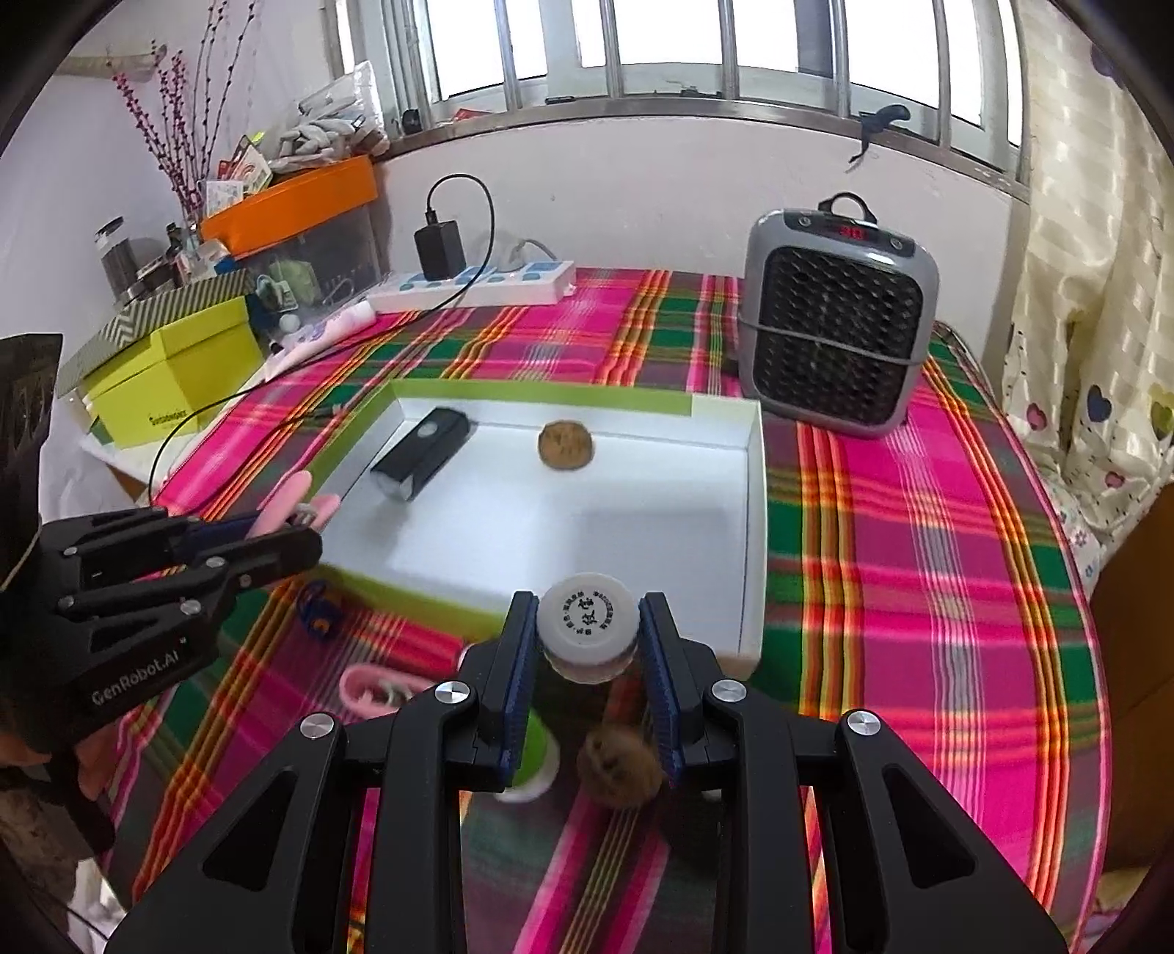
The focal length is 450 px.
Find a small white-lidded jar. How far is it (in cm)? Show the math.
Pixel: (588, 617)
Edges: (588, 573), (588, 684)
Span in pixels = 684 - 573 = 111 px
Physical span ≈ 2.9 cm
Depth = focal length * physical span / span in pixels = 450 * 2.9 / 111 = 11.8 cm
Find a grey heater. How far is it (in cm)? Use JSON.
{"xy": [837, 293], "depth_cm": 19.5}
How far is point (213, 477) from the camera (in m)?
0.295
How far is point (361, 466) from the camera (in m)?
0.266
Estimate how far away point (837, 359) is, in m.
0.218
